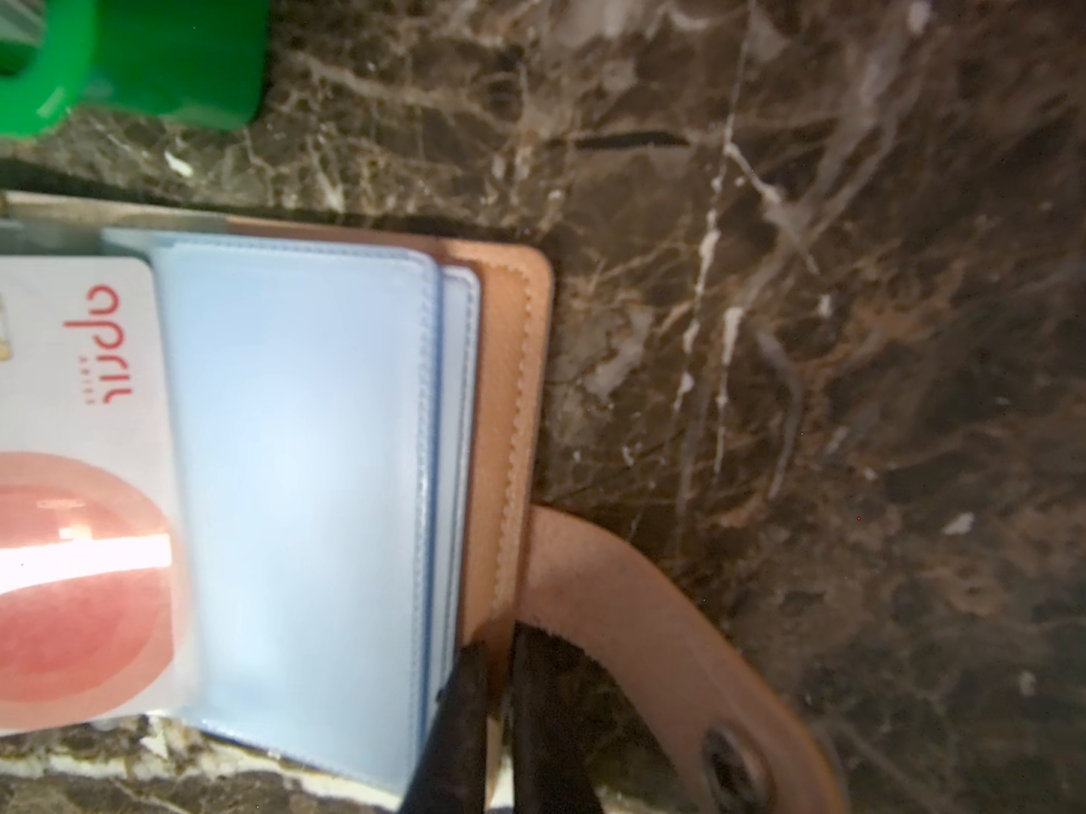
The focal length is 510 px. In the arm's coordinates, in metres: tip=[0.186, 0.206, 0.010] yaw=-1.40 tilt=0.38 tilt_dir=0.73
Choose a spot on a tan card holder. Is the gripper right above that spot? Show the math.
Tan card holder: pixel (511, 396)
Spot straight below the gripper: (497, 665)
Gap right in the image ≈ 0.002 m
Gap up in the image ≈ 0.049 m
Image right, in the arm's axes = (cos(yaw), sin(yaw)) = (cos(-1.40), sin(-1.40)) = (0.170, -0.985)
Image up, in the arm's axes = (-sin(yaw), cos(yaw)) = (0.985, 0.170)
Move = gap right × image right + gap up × image up = 0.002 × (0.170, -0.985) + 0.049 × (0.985, 0.170) = (0.049, 0.006) m
New position = tip + move = (0.186, 0.206) + (0.049, 0.006) = (0.235, 0.212) m
Length of the move = √(0.049² + 0.006²) = 0.049 m
Lined up (within 0.02 m)? 0.049 ≥ 0.02, so no
